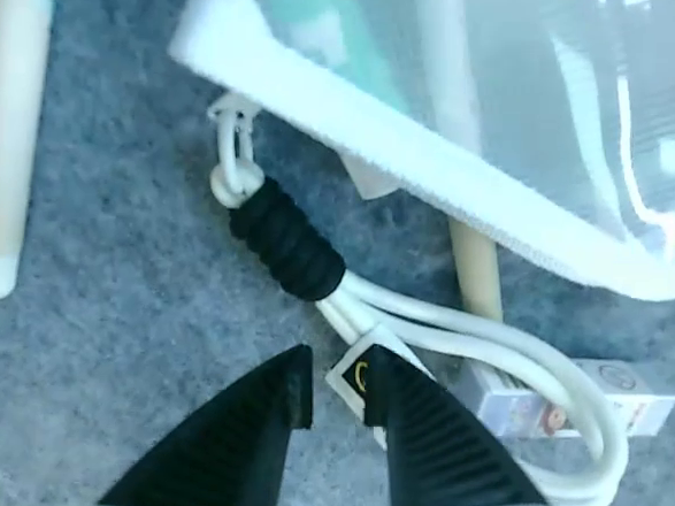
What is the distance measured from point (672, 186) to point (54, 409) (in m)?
0.189

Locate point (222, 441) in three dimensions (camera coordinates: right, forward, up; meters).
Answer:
(-0.021, 0.093, -0.034)

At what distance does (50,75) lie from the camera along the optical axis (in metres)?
0.130

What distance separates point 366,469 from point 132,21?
0.475 ft

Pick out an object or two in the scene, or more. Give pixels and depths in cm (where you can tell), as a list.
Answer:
- white pull cord [485, 349]
- black knot [285, 239]: 12.9 cm
- printed label [554, 420]: 14.2 cm
- cream pen [9, 135]: 12.6 cm

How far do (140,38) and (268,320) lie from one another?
0.261 ft

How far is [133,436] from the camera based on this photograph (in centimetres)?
16.4

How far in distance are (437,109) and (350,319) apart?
0.191 ft

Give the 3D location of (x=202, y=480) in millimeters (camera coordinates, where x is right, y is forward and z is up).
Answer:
(-22, 84, -37)

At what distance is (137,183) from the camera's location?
0.138 meters

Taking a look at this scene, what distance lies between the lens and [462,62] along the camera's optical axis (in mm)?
122

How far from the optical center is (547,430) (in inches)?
5.67

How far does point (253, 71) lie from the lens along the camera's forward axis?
87 mm

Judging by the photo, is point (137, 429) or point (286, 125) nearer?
point (286, 125)

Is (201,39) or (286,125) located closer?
(201,39)

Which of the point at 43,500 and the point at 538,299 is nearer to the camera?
the point at 538,299

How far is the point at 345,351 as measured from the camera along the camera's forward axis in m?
0.149

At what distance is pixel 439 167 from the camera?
9.5cm
